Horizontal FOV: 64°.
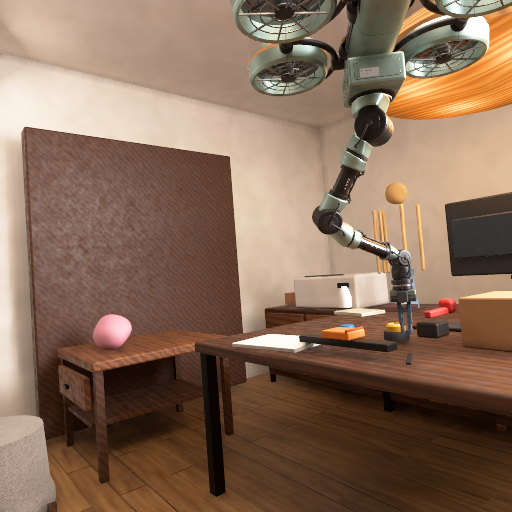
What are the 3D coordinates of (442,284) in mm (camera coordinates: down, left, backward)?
(282, -1846, -4024)

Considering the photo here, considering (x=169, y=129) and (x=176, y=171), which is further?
(x=169, y=129)

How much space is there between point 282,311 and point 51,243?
2.024 meters

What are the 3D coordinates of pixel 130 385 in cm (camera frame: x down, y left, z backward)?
(100.3, 97.2, -315.0)

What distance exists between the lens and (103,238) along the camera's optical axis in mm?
3110

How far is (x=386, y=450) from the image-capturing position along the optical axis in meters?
2.340

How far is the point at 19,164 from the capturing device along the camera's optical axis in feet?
9.980

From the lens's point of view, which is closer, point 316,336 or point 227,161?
point 316,336

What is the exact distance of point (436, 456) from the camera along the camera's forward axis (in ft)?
7.296

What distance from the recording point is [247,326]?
424.7 cm

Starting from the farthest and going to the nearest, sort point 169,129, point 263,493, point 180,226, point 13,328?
1. point 169,129
2. point 180,226
3. point 13,328
4. point 263,493

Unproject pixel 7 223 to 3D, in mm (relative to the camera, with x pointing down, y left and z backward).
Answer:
(-237, 1811, -2963)

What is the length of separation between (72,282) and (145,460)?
133.0 cm

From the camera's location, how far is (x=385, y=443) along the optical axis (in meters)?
2.432

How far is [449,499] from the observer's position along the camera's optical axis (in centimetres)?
181.9

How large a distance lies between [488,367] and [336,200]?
66.0 centimetres

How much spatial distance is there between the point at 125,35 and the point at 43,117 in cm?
91.3

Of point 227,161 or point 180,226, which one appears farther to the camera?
point 227,161

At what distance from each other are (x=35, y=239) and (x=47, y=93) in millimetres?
1234

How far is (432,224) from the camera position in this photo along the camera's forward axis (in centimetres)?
408.2

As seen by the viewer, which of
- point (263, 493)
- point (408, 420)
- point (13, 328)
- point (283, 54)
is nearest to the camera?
point (283, 54)

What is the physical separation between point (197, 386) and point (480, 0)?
2.685 metres

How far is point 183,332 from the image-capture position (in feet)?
10.290
